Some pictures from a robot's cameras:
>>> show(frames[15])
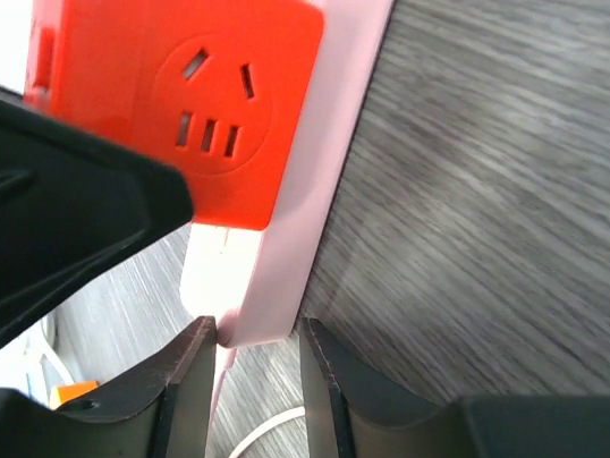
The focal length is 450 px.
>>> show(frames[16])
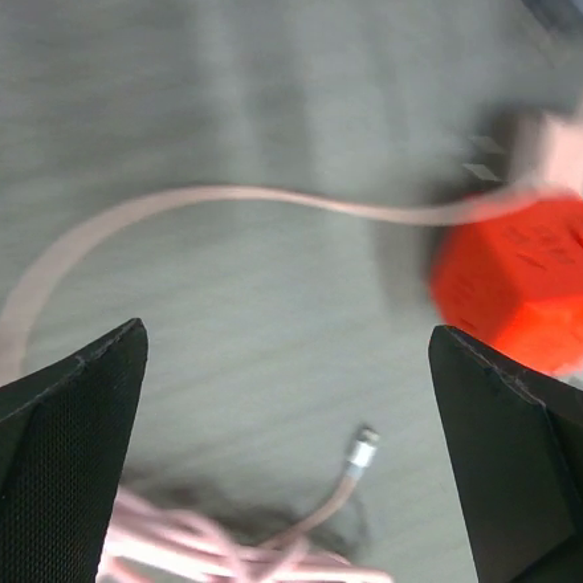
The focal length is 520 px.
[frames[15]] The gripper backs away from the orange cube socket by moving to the right.
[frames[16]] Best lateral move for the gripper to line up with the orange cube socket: right.
